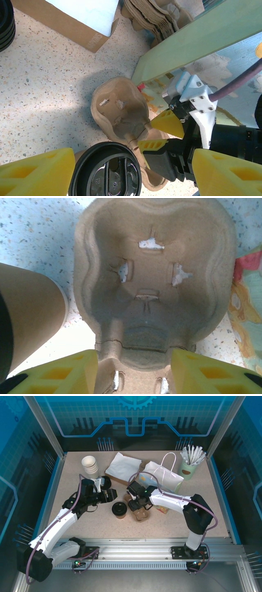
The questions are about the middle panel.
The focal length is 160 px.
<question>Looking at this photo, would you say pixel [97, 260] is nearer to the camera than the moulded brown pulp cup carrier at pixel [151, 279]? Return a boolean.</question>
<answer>True</answer>
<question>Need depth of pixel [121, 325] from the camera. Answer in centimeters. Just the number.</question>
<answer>11.3</answer>
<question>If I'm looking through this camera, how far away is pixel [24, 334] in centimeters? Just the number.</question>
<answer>7.9</answer>
